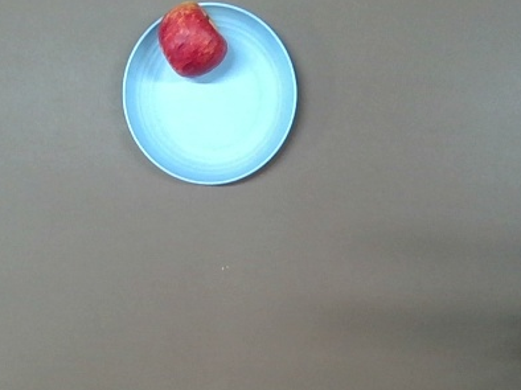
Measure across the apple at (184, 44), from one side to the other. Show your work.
Real size ≈ 6.0 cm
Edges: (166, 57), (214, 24)
Size in the image = √((214 - 166)² + (57 - 24)²) = 58 px
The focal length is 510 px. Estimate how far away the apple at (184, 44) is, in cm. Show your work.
Depth = focal length · real size / size in the image = 510 · 6.0 / 58 = 52.8 cm
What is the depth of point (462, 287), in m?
0.619
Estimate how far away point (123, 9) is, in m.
0.589
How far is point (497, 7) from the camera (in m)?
0.559
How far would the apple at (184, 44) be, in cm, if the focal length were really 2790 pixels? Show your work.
Depth = focal length · real size / size in the image = 2790 · 6.0 / 58 = 288.6 cm
